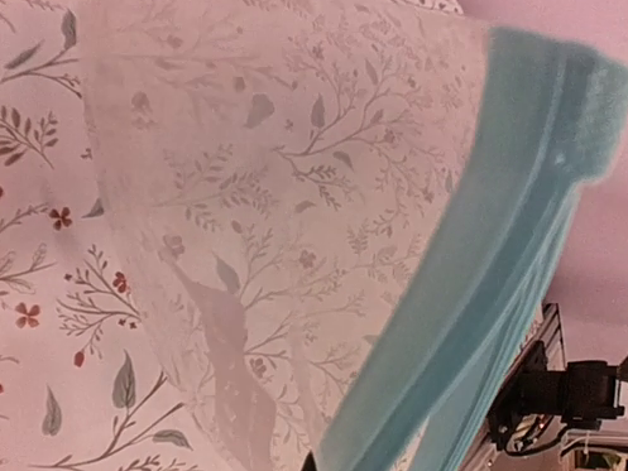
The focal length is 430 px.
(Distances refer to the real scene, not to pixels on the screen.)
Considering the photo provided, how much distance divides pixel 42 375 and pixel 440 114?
46.2 cm

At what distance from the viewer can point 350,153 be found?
36.2cm

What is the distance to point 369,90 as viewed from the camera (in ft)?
1.29

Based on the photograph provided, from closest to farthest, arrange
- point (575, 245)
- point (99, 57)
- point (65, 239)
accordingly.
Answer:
point (65, 239)
point (99, 57)
point (575, 245)

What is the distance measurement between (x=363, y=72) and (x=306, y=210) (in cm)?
16.3

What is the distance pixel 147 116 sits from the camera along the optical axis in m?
0.24

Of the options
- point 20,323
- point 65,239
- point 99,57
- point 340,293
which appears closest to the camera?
point 20,323

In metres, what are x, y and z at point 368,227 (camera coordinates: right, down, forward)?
(0.046, -0.006, 0.364)

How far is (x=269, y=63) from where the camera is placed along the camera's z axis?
0.32 m

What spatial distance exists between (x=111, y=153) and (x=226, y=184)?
0.08 metres

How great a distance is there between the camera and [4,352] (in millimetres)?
174

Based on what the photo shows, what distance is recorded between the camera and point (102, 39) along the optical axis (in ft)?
0.75

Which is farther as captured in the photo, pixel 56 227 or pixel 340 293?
pixel 340 293

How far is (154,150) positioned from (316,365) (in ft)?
0.61

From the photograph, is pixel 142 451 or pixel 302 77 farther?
pixel 302 77

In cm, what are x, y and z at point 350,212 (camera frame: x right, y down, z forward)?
(3.0, -1.9, 35.2)

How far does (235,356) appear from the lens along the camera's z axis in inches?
10.35

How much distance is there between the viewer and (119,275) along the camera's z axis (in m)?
0.22

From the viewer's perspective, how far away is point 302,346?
29.9 cm

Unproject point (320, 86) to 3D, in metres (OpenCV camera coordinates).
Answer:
(0.005, -0.126, 0.349)

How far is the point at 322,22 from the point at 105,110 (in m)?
0.22

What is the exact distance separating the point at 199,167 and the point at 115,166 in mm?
55
